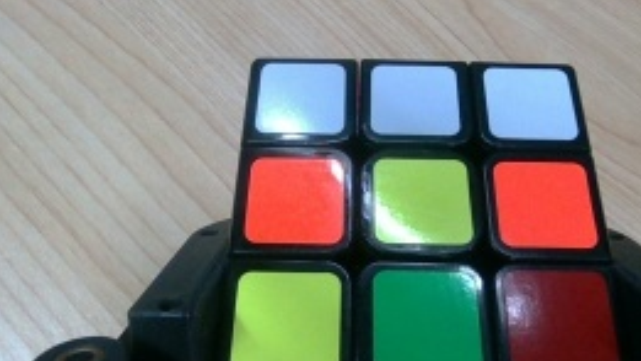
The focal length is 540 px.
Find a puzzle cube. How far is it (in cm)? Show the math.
Position in the image: (421, 222)
Endpoints: (232, 245), (607, 245)
Span in the image = 607 - 232 = 375 px
True span ≈ 5.4 cm
Depth = focal length × true span / span in the image = 540 × 5.4 / 375 = 7.8 cm
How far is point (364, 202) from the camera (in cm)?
7.8
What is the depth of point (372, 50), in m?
0.171
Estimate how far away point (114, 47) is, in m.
0.168
